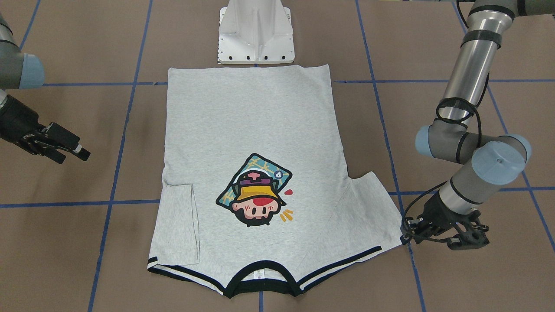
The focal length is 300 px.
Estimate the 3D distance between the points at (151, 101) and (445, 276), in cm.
98.3
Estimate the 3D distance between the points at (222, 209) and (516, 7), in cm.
85.1
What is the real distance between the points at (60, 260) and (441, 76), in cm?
128.2
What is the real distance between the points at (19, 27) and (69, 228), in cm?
78.6
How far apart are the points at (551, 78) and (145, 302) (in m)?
1.482
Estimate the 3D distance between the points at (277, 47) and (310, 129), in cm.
34.8
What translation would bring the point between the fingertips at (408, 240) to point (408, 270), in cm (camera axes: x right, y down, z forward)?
-0.4, 7.5, -0.7
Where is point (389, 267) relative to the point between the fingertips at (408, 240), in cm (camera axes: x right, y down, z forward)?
-5.1, 6.8, -0.6
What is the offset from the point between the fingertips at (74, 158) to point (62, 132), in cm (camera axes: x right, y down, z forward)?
3.4, -5.0, -8.5
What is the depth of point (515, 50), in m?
1.122
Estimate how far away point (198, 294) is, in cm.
72.6
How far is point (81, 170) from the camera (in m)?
0.844
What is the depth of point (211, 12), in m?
1.124
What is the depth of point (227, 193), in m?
0.836
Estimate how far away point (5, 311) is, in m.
0.697
